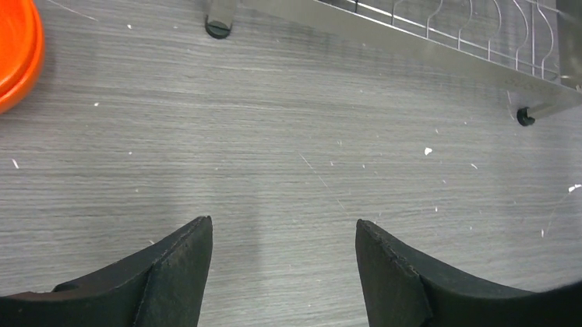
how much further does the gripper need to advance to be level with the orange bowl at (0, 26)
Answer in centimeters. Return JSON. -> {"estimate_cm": 12.9}
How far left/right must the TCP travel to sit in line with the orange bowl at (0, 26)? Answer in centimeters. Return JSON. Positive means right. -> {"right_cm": -17.7}
